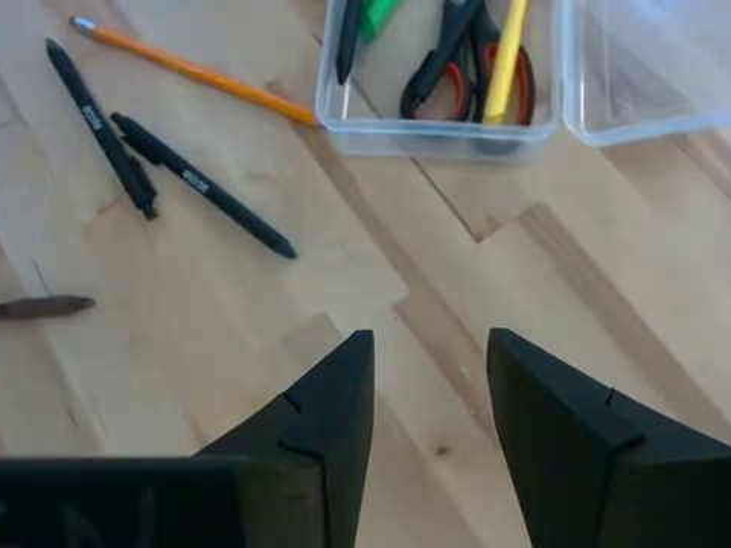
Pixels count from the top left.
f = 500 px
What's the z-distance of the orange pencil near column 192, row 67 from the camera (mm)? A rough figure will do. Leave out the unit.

308

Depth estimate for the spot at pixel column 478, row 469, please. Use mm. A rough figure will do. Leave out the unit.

241

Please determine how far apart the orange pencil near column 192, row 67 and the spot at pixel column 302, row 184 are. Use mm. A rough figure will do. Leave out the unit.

104

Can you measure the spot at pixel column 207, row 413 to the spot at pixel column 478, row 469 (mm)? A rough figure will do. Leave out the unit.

142

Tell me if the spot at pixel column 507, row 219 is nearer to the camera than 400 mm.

yes

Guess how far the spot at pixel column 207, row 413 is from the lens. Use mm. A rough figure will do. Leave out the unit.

264

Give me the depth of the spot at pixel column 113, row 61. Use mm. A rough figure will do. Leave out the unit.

320

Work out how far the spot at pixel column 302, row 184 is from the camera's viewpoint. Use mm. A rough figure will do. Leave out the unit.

286

